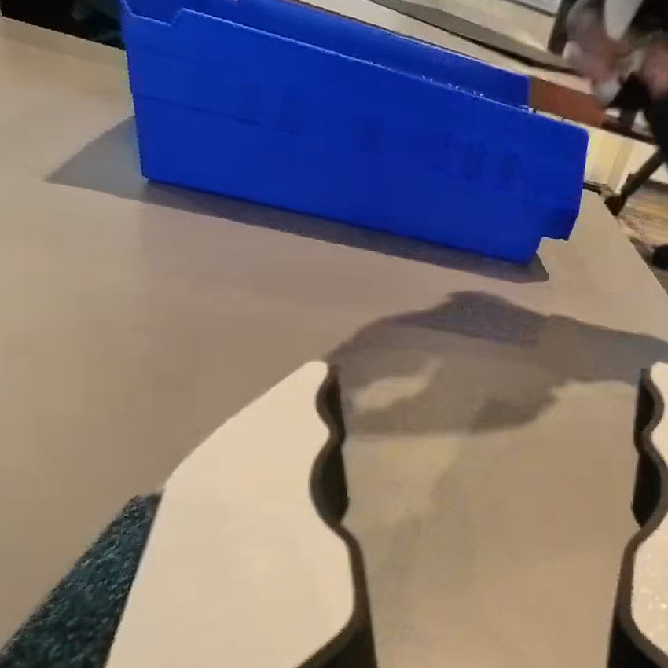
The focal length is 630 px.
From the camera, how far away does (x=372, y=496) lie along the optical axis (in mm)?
232

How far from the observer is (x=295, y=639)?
0.070 meters

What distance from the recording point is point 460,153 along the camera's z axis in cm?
41.8

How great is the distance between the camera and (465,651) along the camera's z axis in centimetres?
17.7

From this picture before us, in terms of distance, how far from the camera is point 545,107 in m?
0.721

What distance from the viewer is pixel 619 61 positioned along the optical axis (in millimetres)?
307
